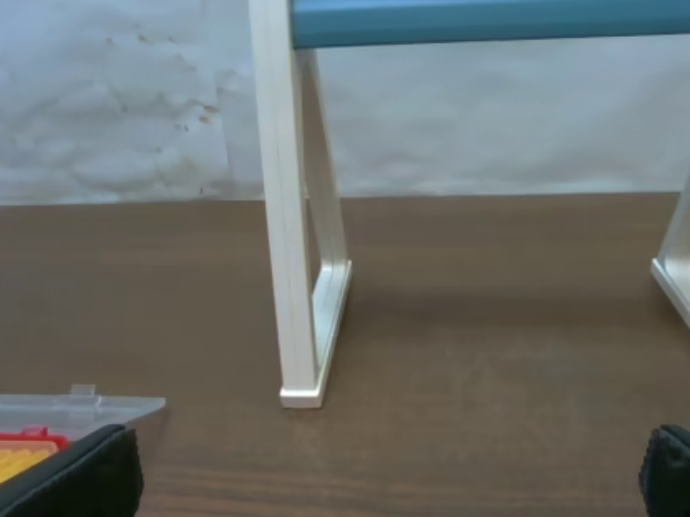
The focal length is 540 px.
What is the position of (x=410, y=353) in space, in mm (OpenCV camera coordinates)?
(47, 68, 386)

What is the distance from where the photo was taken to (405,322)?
0.419m

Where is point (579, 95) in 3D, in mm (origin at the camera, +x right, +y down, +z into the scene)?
(246, -171, 551)

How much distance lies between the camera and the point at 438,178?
61.4cm

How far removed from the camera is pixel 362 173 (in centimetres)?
62.6

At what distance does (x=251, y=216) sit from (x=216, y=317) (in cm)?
19.5

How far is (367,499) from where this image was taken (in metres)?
0.285

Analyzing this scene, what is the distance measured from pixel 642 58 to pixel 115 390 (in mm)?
561

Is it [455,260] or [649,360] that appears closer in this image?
[649,360]

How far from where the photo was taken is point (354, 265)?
50.4 centimetres

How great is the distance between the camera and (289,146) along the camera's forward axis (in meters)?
0.303

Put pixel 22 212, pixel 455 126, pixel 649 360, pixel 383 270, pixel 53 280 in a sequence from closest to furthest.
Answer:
pixel 649 360, pixel 383 270, pixel 53 280, pixel 455 126, pixel 22 212

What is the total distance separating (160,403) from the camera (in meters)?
0.359

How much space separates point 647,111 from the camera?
0.547 meters

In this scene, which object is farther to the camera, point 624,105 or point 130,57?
point 130,57

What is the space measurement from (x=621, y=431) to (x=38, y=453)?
307mm

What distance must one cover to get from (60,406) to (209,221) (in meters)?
0.287

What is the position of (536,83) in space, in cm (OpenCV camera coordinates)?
(20.0, -18.3, 55.3)

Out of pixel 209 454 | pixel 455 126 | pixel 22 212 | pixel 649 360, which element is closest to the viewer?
pixel 209 454

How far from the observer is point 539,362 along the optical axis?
0.363 m

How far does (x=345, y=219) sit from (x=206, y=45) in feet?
0.767

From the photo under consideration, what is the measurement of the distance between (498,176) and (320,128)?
29.7 centimetres

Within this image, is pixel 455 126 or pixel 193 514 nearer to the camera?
pixel 193 514
